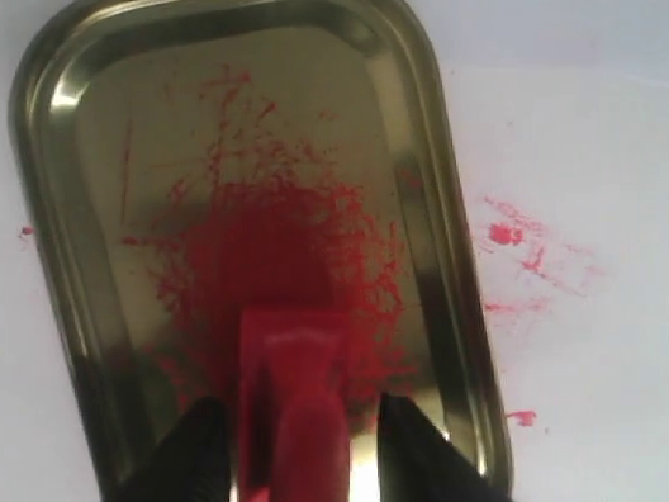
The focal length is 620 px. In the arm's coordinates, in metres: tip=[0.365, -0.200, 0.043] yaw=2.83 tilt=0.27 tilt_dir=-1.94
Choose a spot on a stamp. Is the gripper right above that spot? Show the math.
Stamp: at (295, 444)
Going straight down, the gripper lands at: (302, 442)
Gap right in the image ~ -0.001 m
Gap up in the image ~ 0.007 m
Image right, in the arm's axes = (cos(yaw), sin(yaw)) = (cos(2.83), sin(2.83)) = (-0.952, 0.307)
Image up, in the arm's axes = (-sin(yaw), cos(yaw)) = (-0.307, -0.952)
Move = gap right * image right + gap up * image up = -0.001 * (-0.952, 0.307) + 0.007 * (-0.307, -0.952) = (-0.001, -0.007) m
Target = tip + move = (0.365, -0.200) + (-0.001, -0.007) = (0.364, -0.207) m
Distance to move = sqrt((-0.001)**2 + (-0.007)**2) = 0.007 m
Lined up (within 0.02 m)? 0.007 < 0.02, so yes
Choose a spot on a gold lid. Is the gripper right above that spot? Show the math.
Gold lid: at (162, 102)
Going straight down, the gripper lands at: (302, 442)
Gap right in the image ~ -0.029 m
Gap up in the image ~ 0.067 m
Image right, in the arm's axes = (cos(yaw), sin(yaw)) = (cos(2.83), sin(2.83)) = (-0.952, 0.307)
Image up, in the arm's axes = (-sin(yaw), cos(yaw)) = (-0.307, -0.952)
Move = gap right * image right + gap up * image up = -0.029 * (-0.952, 0.307) + 0.067 * (-0.307, -0.952) = (0.007, -0.073) m
Target = tip + move = (0.365, -0.200) + (0.007, -0.073) = (0.372, -0.273) m
Distance to move = sqrt(0.007**2 + (-0.073)**2) = 0.073 m
Lined up (within 0.02 m)? 0.073 >= 0.02, so no
